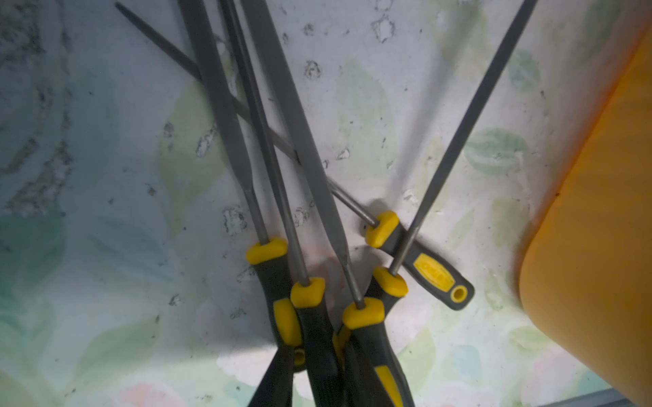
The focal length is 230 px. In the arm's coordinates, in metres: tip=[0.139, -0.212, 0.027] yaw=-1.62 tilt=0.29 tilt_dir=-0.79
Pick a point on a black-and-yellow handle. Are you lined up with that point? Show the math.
Black-and-yellow handle: pixel (324, 373)
Going straight down, the gripper lands at: (320, 342)
Gap right in the picture: about -0.001 m
Gap up in the picture: about -0.004 m
Picture right, in the arm's axes = (cos(yaw), sin(yaw)) = (cos(-1.62), sin(-1.62)) = (-0.049, -0.999)
Picture up, in the arm's axes = (-sin(yaw), cos(yaw)) = (0.999, -0.049)
Move = gap right * picture right + gap up * picture up = -0.001 * (-0.049, -0.999) + (-0.004) * (0.999, -0.049) = (-0.004, 0.001) m
New position = tip + move = (0.139, -0.212) + (-0.004, 0.001) = (0.135, -0.211) m
Length of the move = sqrt((-0.004)^2 + 0.001^2) = 0.004 m
Lined up (within 0.02 m)? 0.004 < 0.02, so yes
